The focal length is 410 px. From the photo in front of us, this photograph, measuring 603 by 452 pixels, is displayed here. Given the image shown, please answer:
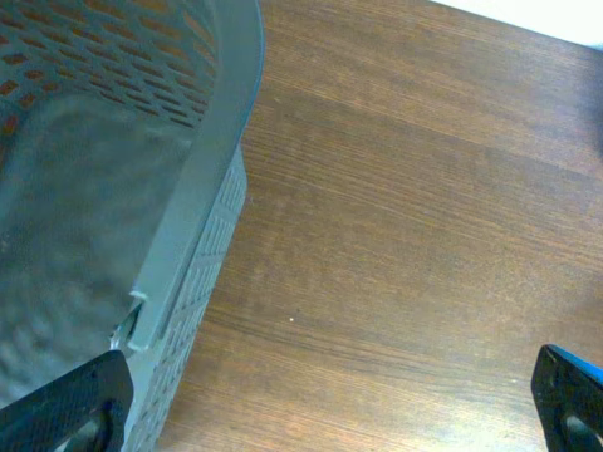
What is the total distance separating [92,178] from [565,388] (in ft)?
1.483

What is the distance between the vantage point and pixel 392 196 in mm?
441

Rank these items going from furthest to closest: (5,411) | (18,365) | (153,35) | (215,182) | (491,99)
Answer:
(491,99)
(18,365)
(153,35)
(215,182)
(5,411)

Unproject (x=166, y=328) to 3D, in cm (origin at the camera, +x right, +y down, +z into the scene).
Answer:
(-5.3, 4.1, 16.8)

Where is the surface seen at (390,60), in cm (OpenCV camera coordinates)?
(10.1, -18.7, 45.5)

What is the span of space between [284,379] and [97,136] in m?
0.318

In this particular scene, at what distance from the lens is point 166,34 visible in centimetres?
26.0

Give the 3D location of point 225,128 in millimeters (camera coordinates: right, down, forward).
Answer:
(-29, -38, 162)

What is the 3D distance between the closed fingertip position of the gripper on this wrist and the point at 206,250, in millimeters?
205

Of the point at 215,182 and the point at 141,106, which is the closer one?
the point at 215,182

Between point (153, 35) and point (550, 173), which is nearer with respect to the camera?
point (153, 35)

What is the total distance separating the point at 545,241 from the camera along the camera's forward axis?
16.90 inches

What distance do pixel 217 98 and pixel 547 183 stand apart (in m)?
0.411

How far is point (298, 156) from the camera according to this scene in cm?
45.0

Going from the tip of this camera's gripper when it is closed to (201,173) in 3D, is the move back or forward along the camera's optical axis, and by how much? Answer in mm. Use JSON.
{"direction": "forward", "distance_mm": 66}

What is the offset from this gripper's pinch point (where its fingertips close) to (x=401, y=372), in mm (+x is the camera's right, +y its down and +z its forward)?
(99, 121, 329)

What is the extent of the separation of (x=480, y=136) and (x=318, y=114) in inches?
7.23

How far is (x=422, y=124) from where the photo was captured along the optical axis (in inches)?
17.60

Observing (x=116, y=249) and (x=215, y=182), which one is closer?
(x=215, y=182)

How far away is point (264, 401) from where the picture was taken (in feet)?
1.402

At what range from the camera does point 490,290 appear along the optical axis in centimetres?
42.7

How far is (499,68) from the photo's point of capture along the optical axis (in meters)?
0.449

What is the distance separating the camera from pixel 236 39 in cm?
16.8

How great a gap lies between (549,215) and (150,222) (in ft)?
1.410

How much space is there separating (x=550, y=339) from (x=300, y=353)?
0.272 metres

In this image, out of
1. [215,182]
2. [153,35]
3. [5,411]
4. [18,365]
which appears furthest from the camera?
[18,365]

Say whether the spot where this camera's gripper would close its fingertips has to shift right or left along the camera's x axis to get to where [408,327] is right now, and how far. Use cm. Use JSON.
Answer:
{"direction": "right", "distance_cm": 10.8}
